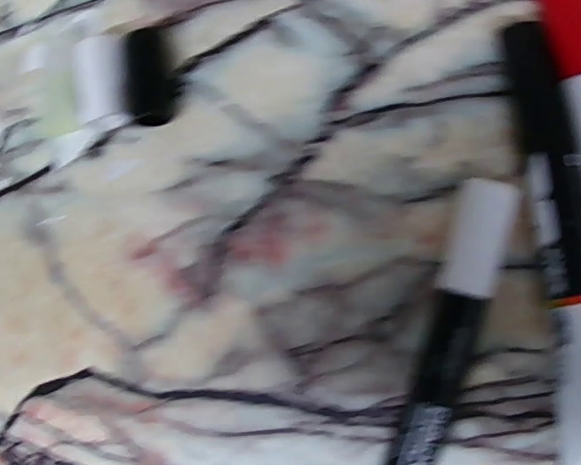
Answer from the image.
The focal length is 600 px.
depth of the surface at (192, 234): 0.190m
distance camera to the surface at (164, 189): 0.193m
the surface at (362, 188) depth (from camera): 0.177m
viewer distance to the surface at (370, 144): 0.178m
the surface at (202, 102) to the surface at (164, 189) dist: 0.031m
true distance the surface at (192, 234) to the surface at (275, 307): 0.036m
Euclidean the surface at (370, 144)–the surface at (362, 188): 0.014m
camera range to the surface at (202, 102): 0.193m
